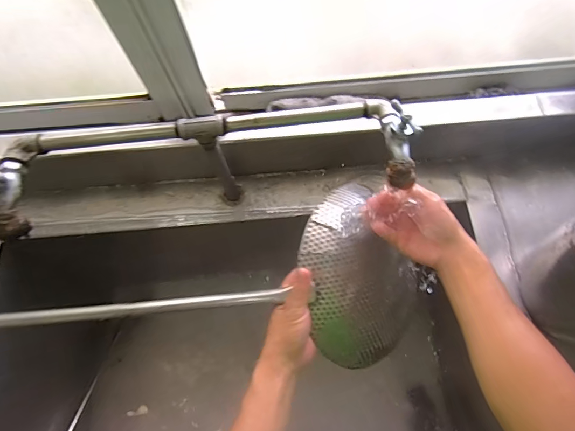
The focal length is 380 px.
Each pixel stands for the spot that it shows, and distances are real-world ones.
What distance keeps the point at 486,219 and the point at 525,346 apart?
28.9 centimetres

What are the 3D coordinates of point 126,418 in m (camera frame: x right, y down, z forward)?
(-0.360, 0.460, 0.890)

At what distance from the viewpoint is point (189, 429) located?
84.1cm

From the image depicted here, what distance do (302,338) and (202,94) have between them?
475mm

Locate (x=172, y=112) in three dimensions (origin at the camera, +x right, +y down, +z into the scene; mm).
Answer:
(-216, -197, 731)

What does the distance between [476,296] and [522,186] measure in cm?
33.2

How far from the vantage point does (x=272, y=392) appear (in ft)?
1.482

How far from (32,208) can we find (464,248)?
713 mm

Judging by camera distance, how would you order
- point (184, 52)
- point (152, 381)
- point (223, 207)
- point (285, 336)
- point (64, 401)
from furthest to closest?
point (152, 381) > point (64, 401) > point (223, 207) > point (184, 52) > point (285, 336)

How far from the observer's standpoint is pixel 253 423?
0.429 meters

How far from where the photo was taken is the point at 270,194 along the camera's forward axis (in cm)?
69.5

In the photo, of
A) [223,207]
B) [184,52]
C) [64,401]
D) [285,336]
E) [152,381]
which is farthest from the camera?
[152,381]

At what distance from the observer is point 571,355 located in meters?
1.436

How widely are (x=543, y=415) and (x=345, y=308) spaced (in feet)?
0.796

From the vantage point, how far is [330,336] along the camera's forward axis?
508 mm

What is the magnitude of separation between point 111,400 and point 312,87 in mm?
805

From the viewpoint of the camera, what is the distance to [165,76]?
2.116 ft

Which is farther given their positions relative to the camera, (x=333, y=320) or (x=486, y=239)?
(x=486, y=239)

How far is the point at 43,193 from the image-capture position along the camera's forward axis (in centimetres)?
72.7

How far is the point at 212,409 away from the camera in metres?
0.893

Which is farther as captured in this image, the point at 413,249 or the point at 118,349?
the point at 118,349

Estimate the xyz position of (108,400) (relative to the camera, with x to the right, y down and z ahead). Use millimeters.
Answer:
(-392, 410, 875)

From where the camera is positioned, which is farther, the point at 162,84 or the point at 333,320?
the point at 162,84
